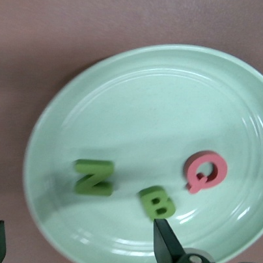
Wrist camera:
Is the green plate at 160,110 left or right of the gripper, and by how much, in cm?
Right 5.9cm.

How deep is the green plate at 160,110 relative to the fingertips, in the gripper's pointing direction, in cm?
3.2cm.

